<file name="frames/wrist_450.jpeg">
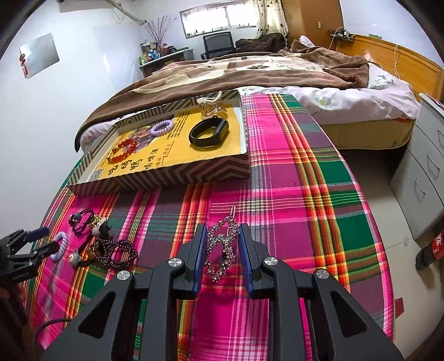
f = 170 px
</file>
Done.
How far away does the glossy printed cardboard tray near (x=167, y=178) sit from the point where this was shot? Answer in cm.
19.3 centimetres

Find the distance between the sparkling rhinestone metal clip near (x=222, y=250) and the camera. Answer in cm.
12.6 centimetres

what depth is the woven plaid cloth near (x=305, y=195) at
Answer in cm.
16.1 centimetres

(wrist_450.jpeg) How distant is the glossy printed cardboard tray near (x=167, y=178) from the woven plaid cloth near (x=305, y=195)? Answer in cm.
15.5 centimetres

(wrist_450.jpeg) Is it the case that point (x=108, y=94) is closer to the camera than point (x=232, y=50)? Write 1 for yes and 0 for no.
1

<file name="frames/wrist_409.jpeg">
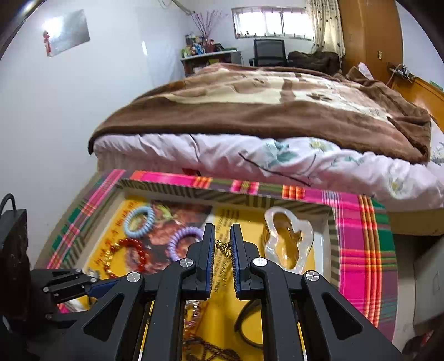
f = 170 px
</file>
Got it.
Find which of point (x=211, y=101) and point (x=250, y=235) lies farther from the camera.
Point (x=211, y=101)

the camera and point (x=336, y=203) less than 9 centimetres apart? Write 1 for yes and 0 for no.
0

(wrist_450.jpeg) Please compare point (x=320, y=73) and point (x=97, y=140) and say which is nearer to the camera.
Point (x=97, y=140)

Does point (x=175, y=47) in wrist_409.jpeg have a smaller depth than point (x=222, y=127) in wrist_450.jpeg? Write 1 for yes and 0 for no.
0

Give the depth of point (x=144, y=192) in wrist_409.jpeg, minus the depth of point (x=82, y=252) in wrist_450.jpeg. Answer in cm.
10.2 centimetres

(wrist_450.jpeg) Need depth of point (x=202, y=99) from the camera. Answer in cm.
26.4 centimetres

